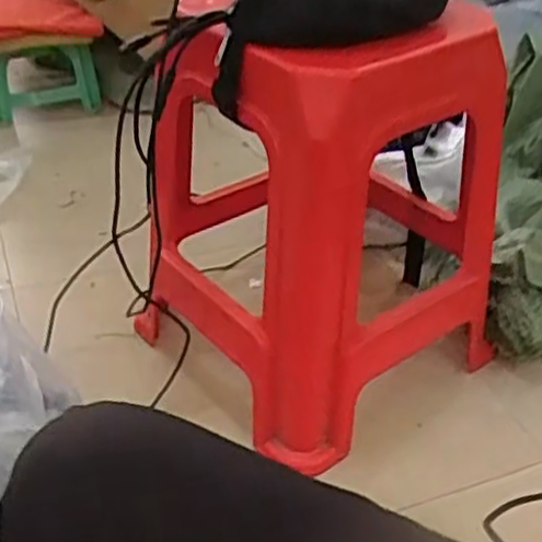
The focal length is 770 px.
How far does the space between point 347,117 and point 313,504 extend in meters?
0.45

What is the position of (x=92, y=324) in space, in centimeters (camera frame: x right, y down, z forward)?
(-27.3, 8.3, 118.8)

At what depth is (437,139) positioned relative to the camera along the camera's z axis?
1.30 meters

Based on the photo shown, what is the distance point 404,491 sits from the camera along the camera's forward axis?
0.92 meters

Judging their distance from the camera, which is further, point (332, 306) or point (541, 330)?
point (541, 330)

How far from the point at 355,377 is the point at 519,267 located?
1.055 ft

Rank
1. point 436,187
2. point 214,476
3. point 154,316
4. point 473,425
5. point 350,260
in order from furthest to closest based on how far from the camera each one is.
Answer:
point 436,187, point 154,316, point 473,425, point 350,260, point 214,476

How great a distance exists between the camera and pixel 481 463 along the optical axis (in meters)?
0.96

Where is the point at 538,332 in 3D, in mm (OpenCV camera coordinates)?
(371, 85, 1057)

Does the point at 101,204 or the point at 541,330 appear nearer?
the point at 541,330

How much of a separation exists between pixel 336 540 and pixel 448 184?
953 millimetres

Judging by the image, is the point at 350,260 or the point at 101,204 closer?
the point at 350,260

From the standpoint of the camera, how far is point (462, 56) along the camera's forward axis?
2.704ft

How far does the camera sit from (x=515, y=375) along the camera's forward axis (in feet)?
3.64

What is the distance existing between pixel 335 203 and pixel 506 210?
49.8 centimetres

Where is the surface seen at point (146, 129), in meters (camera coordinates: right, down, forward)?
(-0.144, -0.163, 0.912)

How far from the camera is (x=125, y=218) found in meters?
1.10

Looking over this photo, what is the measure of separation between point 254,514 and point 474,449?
65.4 cm

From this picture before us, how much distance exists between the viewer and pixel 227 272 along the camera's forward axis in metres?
1.31

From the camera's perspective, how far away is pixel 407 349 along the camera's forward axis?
38.06 inches

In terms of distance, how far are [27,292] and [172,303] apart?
0.32m

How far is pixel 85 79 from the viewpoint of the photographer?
5.911ft

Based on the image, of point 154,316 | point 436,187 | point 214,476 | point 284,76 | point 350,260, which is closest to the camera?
point 214,476
